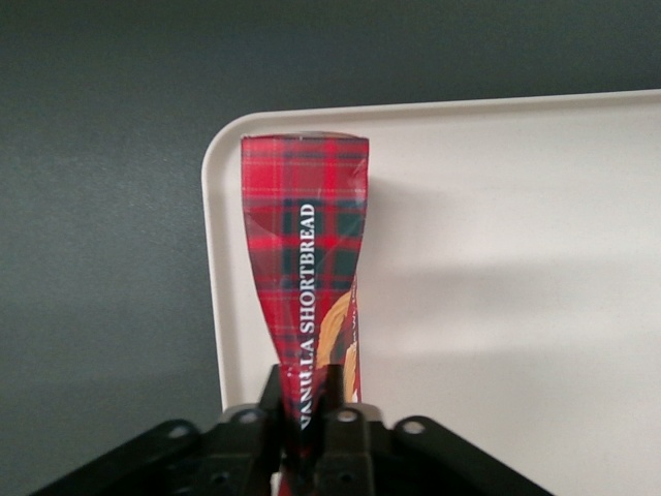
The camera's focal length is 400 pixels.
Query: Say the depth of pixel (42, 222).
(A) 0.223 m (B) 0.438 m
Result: (A)
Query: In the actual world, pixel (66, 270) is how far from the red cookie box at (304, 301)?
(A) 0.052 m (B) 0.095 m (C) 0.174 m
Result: (C)
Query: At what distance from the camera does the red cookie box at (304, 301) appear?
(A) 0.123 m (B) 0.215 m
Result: (A)
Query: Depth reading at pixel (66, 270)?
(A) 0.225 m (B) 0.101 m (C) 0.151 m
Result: (A)
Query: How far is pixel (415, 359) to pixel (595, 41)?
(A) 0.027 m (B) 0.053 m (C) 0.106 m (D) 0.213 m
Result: (D)
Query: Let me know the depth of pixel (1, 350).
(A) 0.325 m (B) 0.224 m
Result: (B)
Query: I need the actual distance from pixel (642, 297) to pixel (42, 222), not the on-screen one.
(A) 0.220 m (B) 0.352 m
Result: (B)
